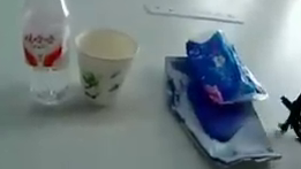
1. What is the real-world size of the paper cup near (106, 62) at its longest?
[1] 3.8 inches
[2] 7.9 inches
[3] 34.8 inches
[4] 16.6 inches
1
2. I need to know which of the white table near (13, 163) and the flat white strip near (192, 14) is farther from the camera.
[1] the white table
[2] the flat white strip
2
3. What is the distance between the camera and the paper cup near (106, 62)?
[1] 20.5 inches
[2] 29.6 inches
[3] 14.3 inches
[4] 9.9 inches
4
